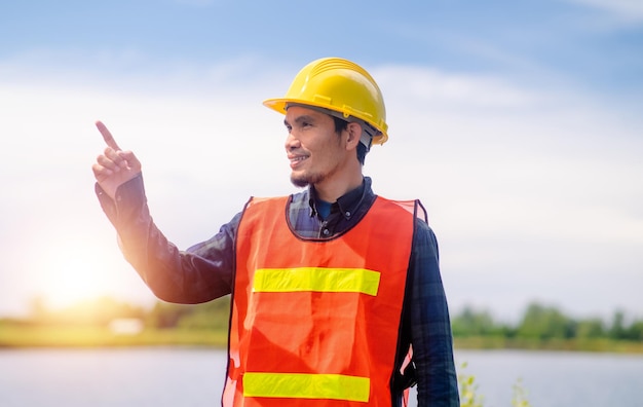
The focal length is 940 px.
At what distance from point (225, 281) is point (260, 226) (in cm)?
27

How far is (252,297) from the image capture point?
3545mm

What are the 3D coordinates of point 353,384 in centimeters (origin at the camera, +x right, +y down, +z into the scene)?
(12, 65, 335)

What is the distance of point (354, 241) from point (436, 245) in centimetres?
33

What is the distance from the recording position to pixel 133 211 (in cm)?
346

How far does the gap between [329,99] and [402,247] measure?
0.64 m

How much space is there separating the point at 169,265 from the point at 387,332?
862 millimetres

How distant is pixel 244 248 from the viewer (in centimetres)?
366

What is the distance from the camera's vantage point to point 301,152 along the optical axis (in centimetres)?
353

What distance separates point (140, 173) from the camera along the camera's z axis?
11.4 feet

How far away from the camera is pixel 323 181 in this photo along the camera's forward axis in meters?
3.61

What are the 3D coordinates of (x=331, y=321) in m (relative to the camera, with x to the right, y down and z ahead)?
(0.04, 0.43, 3.44)

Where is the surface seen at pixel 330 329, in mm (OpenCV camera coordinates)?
(32, 460, 3430)

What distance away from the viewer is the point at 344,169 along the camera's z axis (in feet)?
11.9

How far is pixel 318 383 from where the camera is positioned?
11.0ft

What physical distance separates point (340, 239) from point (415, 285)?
328mm

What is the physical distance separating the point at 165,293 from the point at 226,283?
0.83 ft

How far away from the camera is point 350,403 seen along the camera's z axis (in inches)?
131
